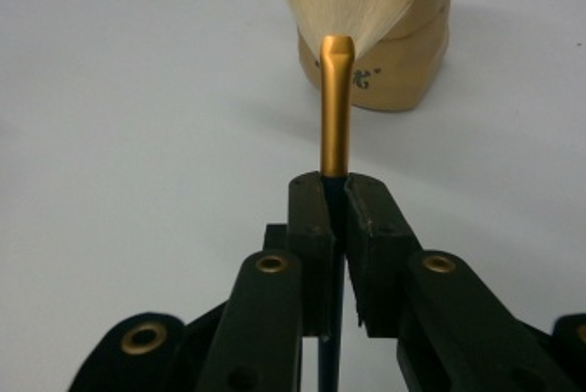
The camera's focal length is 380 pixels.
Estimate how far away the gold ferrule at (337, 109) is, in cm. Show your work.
Actual size ≈ 3.1 cm
Edges: (337, 35), (337, 176)
Size in the image = 176 - 35 = 141 px
Distance = focal length × actual size / size in the image = 380 × 3.1 / 141 = 8.4 cm
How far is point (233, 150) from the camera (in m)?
0.235
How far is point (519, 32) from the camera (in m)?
0.222
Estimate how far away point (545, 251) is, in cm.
16.6
